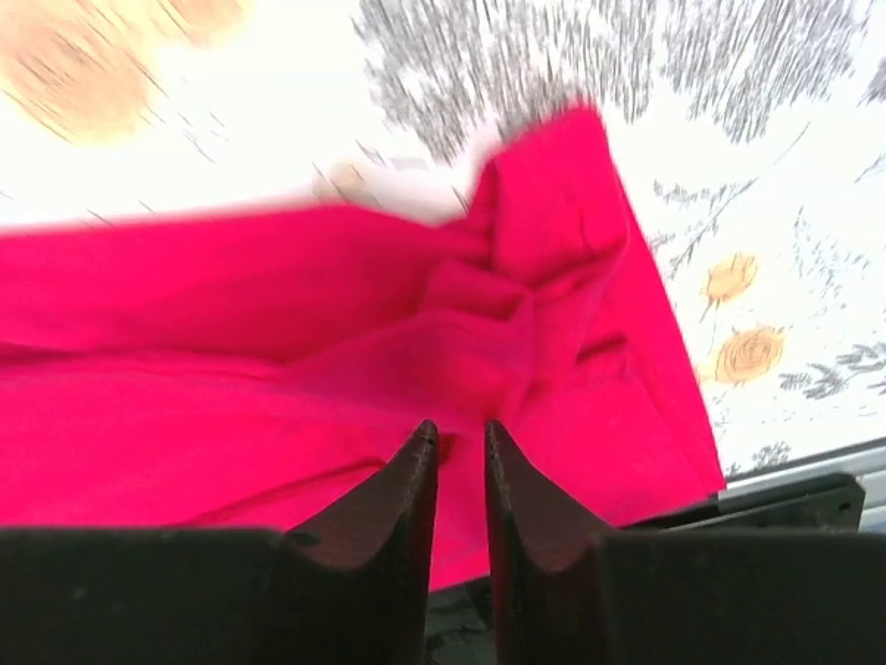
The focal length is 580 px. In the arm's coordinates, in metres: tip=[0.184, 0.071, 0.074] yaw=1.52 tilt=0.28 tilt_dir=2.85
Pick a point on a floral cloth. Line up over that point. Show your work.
Floral cloth: at (770, 125)
Where the gripper would land: (453, 352)
Gap right in the image ≈ 0.099 m
Gap up in the image ≈ 0.060 m
Image right, in the arm's axes = (cos(yaw), sin(yaw)) = (cos(1.52), sin(1.52)) = (0.051, 0.999)
Image up, in the arm's axes = (-sin(yaw), cos(yaw)) = (-0.999, 0.051)
Move = gap right * image right + gap up * image up = 0.099 * (0.051, 0.999) + 0.060 * (-0.999, 0.051) = (-0.055, 0.102) m
New position = tip + move = (0.184, 0.071) + (-0.055, 0.102) = (0.129, 0.173) m
Distance to move = sqrt((-0.055)^2 + 0.102^2) = 0.116 m
Already lined up (within 0.02 m)? 0.116 >= 0.02, so no
